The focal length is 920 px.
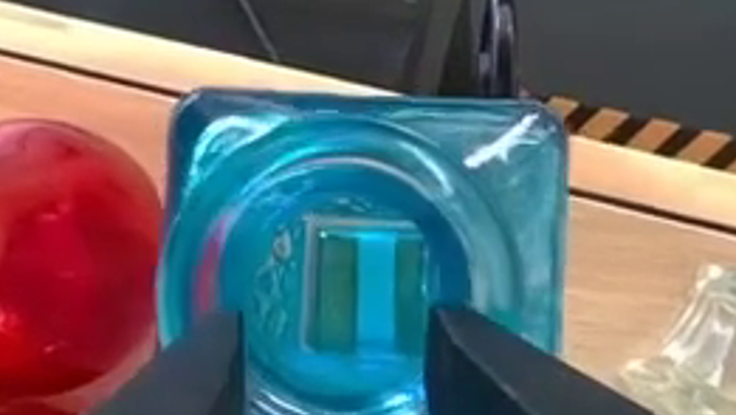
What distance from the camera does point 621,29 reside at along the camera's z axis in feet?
4.08

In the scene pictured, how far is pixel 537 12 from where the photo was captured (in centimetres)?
125.3

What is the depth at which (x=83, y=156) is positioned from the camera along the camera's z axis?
20.5cm

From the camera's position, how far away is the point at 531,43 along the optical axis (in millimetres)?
1247

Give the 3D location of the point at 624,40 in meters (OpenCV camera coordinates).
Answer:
(0.334, -0.221, 1.242)

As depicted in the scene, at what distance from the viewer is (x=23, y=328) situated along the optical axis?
0.19 metres

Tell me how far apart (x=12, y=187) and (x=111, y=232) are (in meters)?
0.03

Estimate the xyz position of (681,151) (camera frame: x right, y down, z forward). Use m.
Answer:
(0.397, -0.074, 1.221)

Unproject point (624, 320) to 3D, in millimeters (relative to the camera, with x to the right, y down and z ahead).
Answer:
(63, 28, 235)

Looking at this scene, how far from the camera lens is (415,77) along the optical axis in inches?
30.16

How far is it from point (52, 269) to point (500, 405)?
5.09 inches

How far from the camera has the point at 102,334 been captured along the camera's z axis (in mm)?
210

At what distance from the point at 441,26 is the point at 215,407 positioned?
2.352 feet

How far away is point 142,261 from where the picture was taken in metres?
0.21

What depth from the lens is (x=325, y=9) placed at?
2.551 feet
